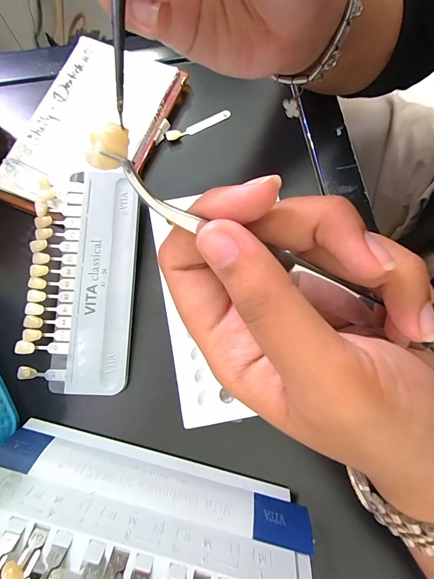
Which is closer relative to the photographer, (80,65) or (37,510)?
(37,510)

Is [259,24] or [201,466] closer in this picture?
[259,24]

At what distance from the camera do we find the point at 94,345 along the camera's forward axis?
0.620 feet

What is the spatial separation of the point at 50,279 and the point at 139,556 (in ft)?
0.53

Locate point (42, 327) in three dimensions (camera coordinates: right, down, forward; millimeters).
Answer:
(-113, 24, 191)

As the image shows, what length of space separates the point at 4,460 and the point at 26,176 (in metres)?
0.18

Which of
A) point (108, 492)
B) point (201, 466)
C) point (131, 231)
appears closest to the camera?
point (108, 492)

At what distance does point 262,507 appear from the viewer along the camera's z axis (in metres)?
0.16

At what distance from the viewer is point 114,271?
7.75 inches

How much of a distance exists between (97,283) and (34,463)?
0.350 ft

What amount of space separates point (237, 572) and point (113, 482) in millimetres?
74

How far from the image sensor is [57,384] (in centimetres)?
19.0

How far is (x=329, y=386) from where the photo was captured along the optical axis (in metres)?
0.07

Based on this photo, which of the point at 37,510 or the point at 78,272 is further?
the point at 78,272

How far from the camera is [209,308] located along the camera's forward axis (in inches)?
3.63

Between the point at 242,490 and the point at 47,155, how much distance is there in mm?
258

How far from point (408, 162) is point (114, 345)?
1.268ft

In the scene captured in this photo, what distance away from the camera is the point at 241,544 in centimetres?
14.6

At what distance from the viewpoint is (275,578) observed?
0.14 m

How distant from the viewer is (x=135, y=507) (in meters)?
0.15

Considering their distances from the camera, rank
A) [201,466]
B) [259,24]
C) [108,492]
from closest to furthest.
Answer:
[259,24] → [108,492] → [201,466]

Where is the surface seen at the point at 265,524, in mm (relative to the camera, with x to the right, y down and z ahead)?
(25, 124, 155)

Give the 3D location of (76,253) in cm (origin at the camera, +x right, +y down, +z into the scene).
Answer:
(-9.4, -2.4, 19.9)
